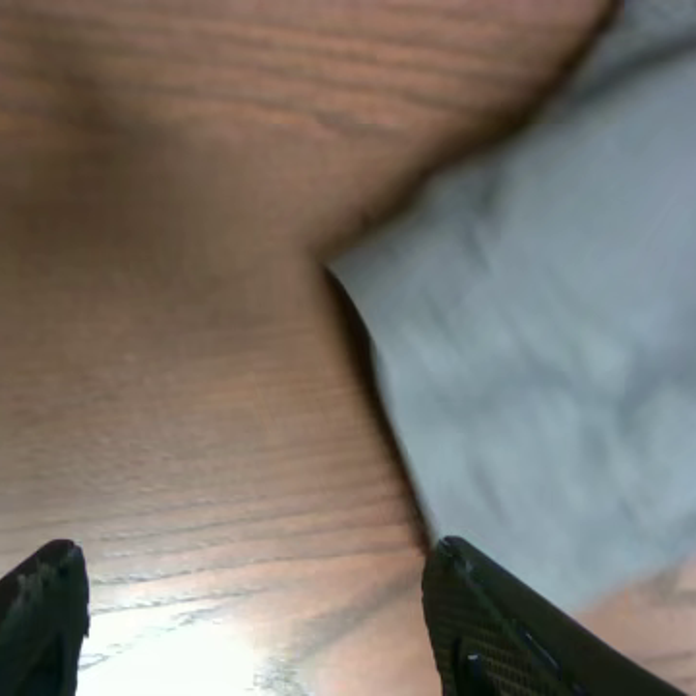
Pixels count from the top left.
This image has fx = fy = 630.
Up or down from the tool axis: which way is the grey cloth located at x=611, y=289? down
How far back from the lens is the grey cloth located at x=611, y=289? approx. 28.5 cm
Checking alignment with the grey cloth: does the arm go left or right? right
